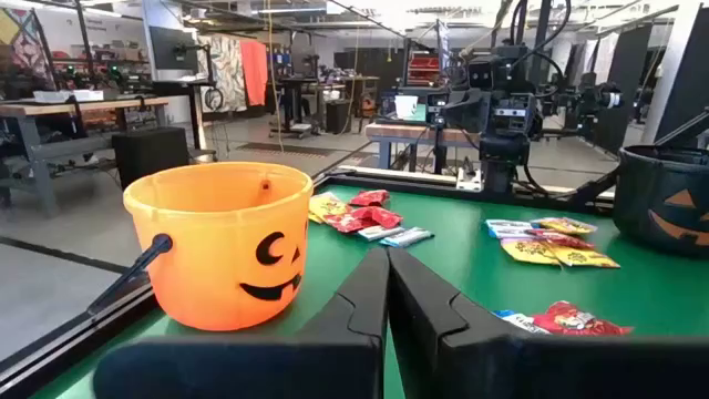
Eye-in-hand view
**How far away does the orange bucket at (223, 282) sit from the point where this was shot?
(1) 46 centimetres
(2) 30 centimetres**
(2)

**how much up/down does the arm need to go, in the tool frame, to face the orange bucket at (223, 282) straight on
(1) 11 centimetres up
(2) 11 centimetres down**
(2)

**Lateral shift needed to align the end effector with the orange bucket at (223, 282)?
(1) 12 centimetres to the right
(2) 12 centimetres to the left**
(2)

